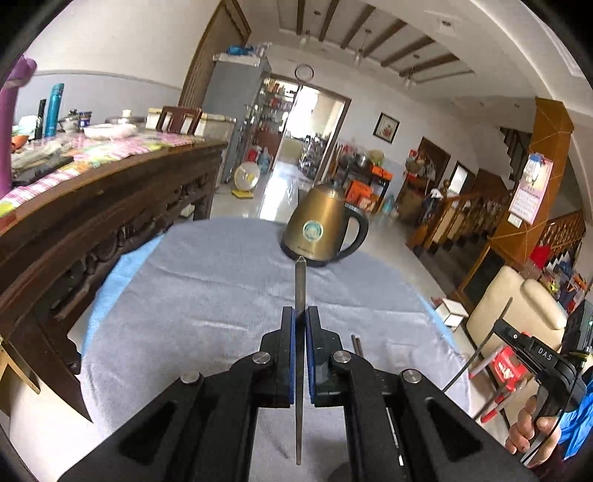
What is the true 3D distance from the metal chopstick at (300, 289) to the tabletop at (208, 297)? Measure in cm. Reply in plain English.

The estimated distance from the tabletop at (208, 297) to the metal chopstick at (300, 289) is 32.4 centimeters.

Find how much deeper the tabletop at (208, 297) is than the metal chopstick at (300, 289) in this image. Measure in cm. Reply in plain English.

The tabletop at (208, 297) sits deeper in the scene than the metal chopstick at (300, 289), by 27.1 centimeters.

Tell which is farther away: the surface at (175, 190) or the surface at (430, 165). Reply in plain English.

Measured from the camera, the farther of the surface at (175, 190) and the surface at (430, 165) is the surface at (430, 165).

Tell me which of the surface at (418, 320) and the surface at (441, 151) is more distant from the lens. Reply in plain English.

As for the surface at (418, 320) and the surface at (441, 151), the farther away is the surface at (441, 151).

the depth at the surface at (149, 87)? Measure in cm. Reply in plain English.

The distance between the camera and the surface at (149, 87) comes out to 118.5 centimeters.

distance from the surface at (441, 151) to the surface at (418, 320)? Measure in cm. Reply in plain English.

The real-world distance between the surface at (441, 151) and the surface at (418, 320) is approximately 543.0 centimeters.

